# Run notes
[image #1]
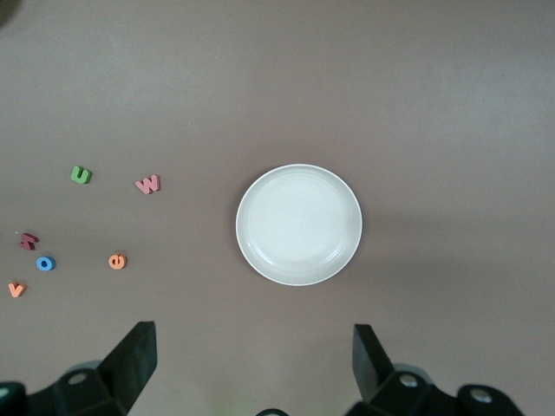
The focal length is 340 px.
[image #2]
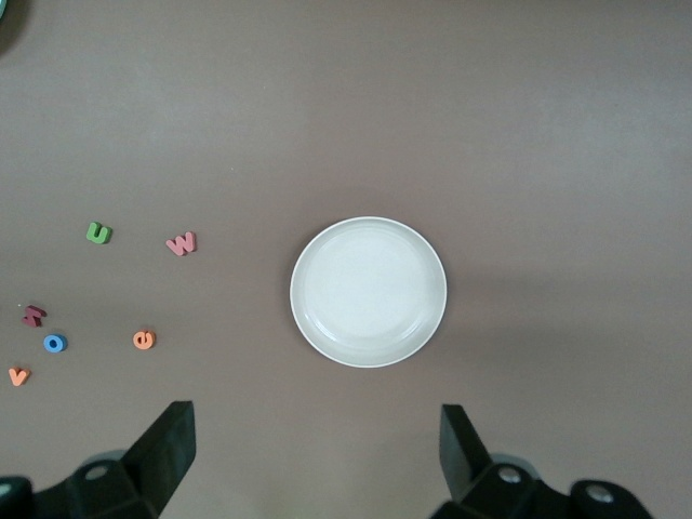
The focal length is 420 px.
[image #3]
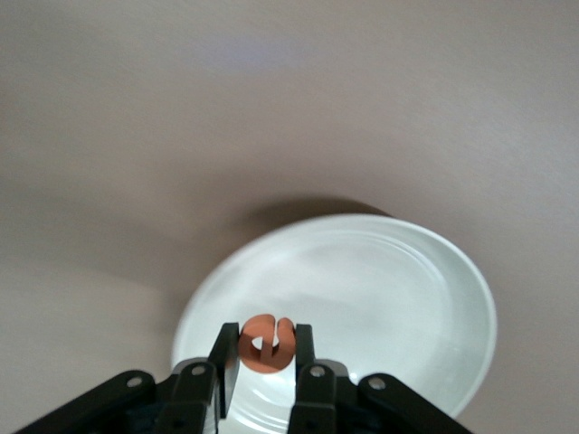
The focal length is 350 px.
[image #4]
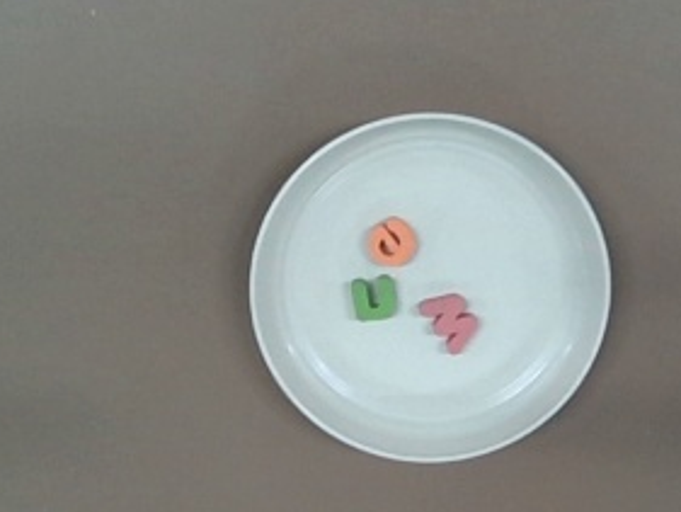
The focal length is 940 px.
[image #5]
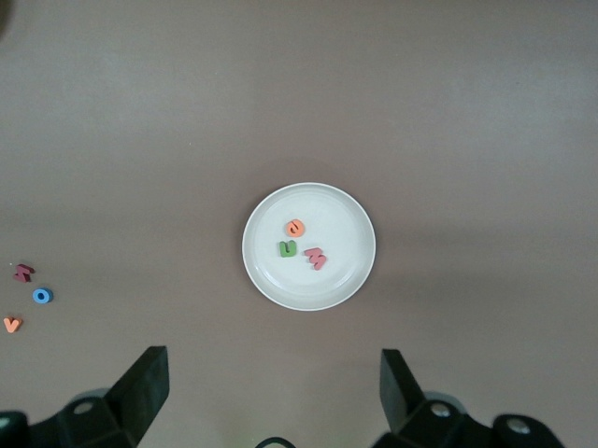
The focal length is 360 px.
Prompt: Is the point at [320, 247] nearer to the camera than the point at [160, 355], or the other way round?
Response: point at [160, 355]

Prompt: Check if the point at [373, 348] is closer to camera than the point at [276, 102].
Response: no

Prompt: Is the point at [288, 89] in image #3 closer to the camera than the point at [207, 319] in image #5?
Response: yes

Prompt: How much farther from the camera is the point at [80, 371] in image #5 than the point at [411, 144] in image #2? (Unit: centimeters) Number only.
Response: 8.1

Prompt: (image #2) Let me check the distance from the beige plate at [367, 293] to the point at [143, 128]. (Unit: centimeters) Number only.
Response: 34.9

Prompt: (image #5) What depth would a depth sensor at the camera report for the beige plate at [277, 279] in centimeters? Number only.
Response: 56.7

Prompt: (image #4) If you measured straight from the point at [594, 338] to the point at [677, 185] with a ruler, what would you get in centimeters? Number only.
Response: 9.7

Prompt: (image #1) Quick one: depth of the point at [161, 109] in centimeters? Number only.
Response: 51.0

